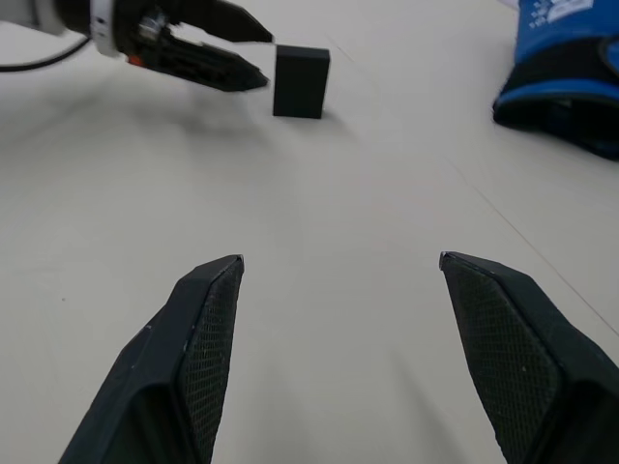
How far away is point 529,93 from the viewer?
34.6cm

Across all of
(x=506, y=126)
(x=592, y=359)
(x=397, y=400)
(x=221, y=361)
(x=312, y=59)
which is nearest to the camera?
(x=592, y=359)

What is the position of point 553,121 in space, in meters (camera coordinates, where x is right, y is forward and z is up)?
(0.248, 0.375, 0.110)

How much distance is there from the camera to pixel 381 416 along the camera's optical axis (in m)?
0.164

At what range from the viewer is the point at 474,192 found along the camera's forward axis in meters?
0.300

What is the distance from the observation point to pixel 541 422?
6.2 cm

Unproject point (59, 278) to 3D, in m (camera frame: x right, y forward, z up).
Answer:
(-0.132, 0.202, -0.025)

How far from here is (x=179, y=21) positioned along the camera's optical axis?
280mm

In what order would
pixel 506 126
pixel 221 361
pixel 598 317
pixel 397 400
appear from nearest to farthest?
pixel 221 361
pixel 397 400
pixel 598 317
pixel 506 126

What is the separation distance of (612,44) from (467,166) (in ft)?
0.599

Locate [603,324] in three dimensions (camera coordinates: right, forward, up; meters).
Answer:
(0.182, 0.229, -0.056)

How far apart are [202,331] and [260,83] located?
0.926 ft

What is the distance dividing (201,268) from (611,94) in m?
0.380

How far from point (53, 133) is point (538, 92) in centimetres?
40.7

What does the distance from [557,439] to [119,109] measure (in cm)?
33.8

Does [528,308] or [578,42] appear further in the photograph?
[578,42]

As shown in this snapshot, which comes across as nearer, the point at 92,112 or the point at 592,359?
the point at 592,359

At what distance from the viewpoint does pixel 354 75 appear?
1.338 ft

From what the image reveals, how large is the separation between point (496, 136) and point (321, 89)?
0.177 m

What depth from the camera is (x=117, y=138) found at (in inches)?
11.22

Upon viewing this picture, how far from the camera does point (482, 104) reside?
40.0 cm

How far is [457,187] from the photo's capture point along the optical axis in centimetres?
30.2
